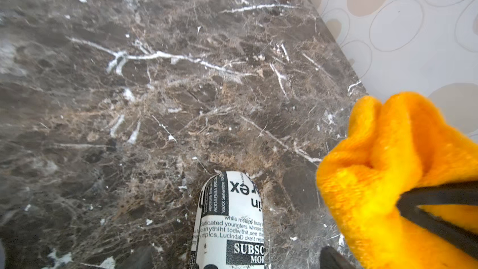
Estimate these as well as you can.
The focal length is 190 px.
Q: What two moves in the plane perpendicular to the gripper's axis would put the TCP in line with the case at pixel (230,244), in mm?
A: left 3 mm, then down 41 mm
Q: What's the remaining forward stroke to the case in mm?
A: 39 mm
